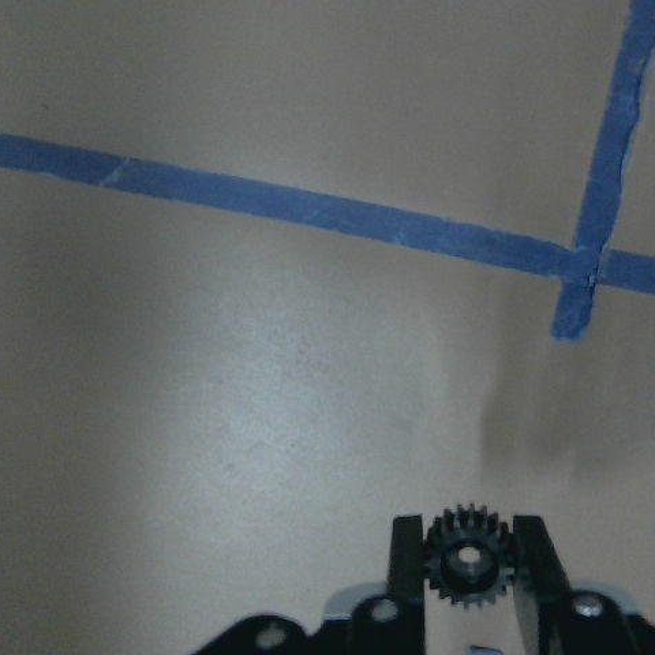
### Work out how far the gripper fingertips are from the small black bearing gear. Answer in centimeters. Number only.
0.9

